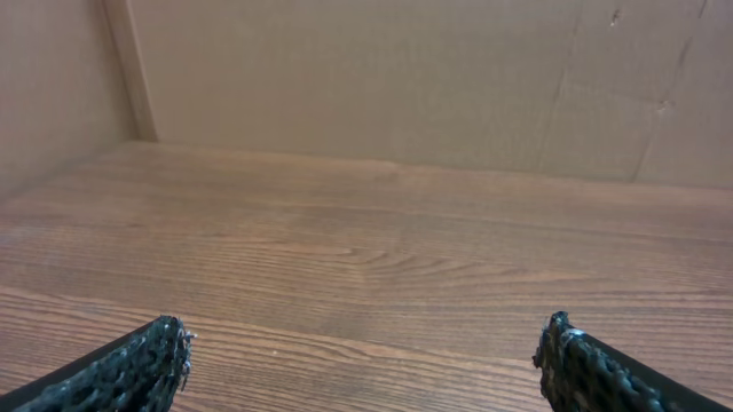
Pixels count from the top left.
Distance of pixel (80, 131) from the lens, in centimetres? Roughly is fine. Approximately 60 centimetres.
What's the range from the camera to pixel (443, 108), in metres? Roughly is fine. Approximately 0.57 metres.
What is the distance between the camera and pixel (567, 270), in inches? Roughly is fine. Approximately 15 inches.
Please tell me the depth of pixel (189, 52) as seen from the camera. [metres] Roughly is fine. Approximately 0.59 metres.
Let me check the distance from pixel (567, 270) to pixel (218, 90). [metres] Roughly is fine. Approximately 0.57 metres.
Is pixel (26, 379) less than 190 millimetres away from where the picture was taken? No.
